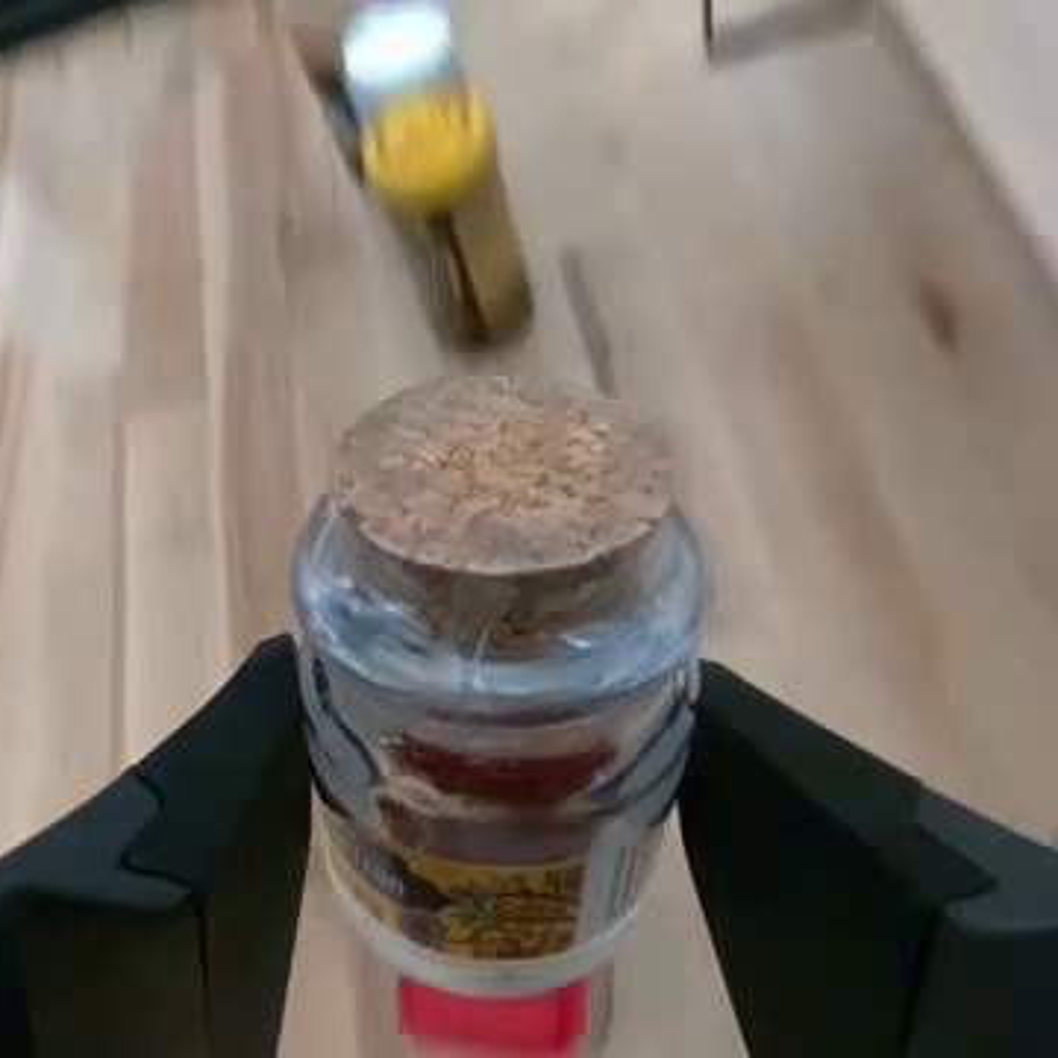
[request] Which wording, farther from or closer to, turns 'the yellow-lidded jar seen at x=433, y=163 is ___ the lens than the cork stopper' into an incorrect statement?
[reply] closer to
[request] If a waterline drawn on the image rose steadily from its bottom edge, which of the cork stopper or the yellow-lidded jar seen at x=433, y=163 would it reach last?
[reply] the yellow-lidded jar
